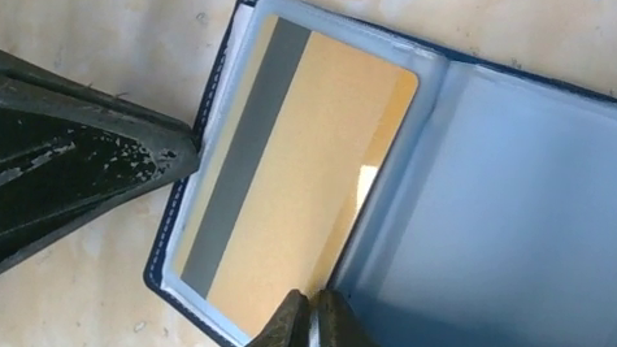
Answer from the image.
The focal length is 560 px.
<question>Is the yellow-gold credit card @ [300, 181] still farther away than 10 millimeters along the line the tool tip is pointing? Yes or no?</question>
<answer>yes</answer>
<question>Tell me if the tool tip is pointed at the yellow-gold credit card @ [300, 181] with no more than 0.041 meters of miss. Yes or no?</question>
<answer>yes</answer>
